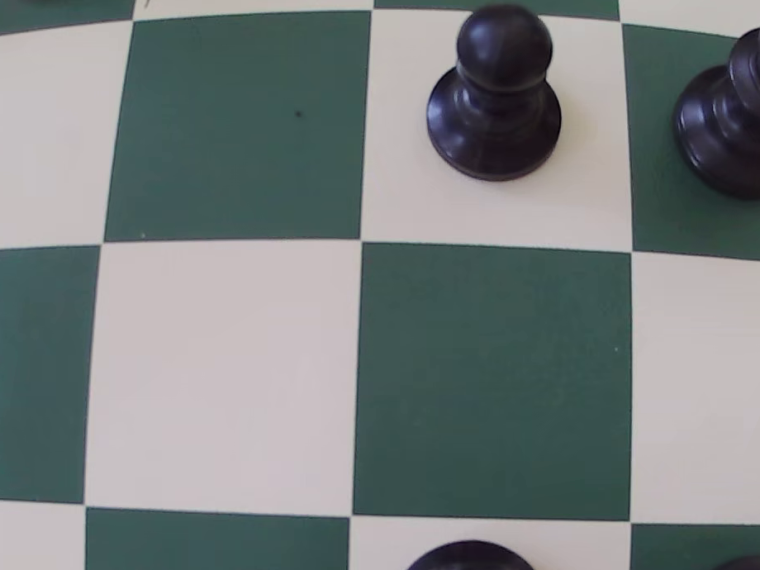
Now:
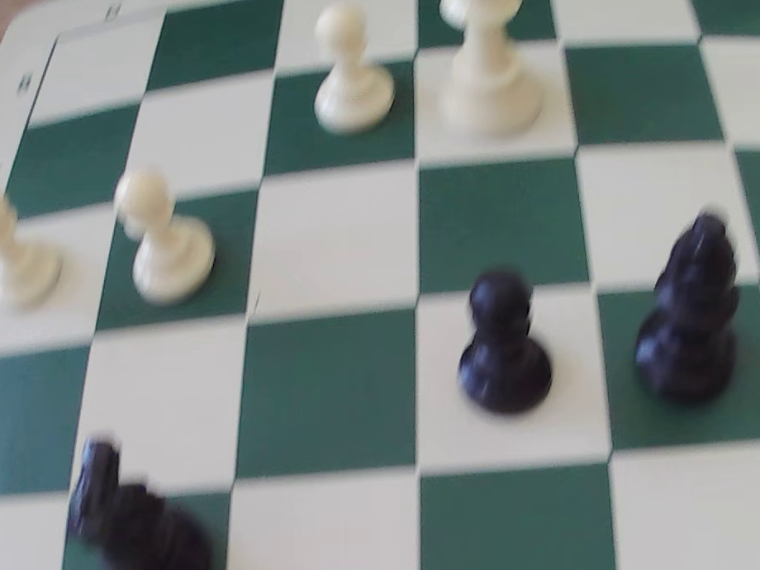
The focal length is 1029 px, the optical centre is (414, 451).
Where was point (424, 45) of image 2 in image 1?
out of view
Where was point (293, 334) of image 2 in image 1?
[197, 37]
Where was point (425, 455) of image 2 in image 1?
[372, 224]
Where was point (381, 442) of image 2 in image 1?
[312, 201]
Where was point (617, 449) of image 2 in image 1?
[640, 247]
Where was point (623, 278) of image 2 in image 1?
[669, 5]
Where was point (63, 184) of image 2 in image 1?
out of view
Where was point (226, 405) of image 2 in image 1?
[98, 129]
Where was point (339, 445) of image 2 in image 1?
[250, 196]
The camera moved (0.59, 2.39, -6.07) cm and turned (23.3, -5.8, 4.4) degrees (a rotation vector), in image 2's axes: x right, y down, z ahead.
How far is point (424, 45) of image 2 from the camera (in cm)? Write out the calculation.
In image 1: out of view, so can't triangulate
Depth ≈ 24.2 cm
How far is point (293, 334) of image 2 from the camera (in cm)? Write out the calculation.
In image 1: (197, 37)
Lens distortion: too large to triangulate
Depth ≈ 21.2 cm
